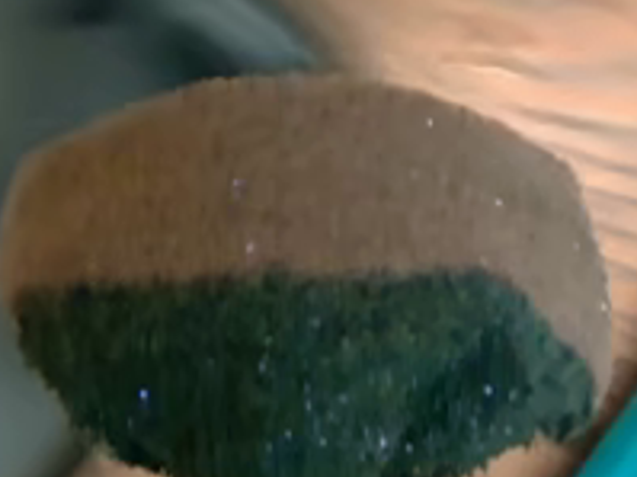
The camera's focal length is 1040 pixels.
> quick check: the spot at column 196, row 52 or the spot at column 529, row 331 closer to cam?
The spot at column 529, row 331
> please estimate depth for the brown-and-green sponge at pixel column 305, row 260
Use inches.
2.9 in
> The brown-and-green sponge at pixel column 305, row 260 is how far from the spot at column 113, row 158, in inches?
0.8 in
> Estimate the distance that separates the spot at column 529, row 331 and the spot at column 196, row 52. Use inches.
7.2 in
> What is the depth value of the spot at column 558, row 344, in inches?
3.4 in
> What's the straight distance from the spot at column 558, row 344 over to the spot at column 388, row 148, in inches?
0.8 in
> How far does the camera sit from the spot at column 516, row 344, in inches?
3.3 in
> Give me the depth of the spot at column 350, row 254. Use inches.
3.0 in
